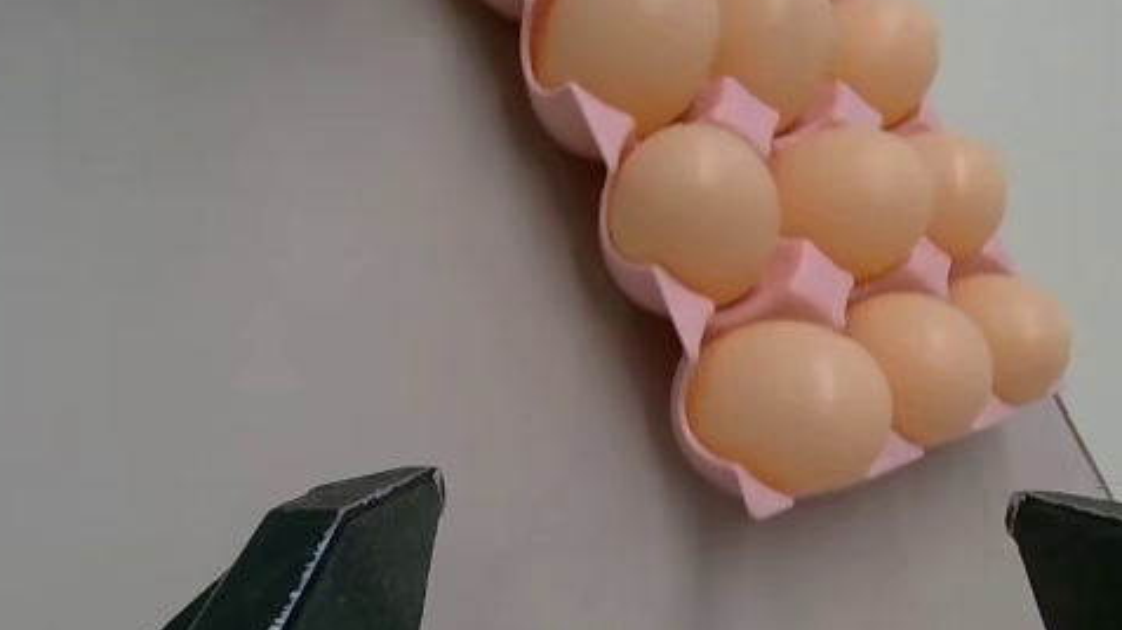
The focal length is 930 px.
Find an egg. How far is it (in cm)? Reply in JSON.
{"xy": [789, 403], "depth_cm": 19.4}
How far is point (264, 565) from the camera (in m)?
0.067
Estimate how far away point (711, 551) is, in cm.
20.9
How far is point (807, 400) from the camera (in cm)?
19.4
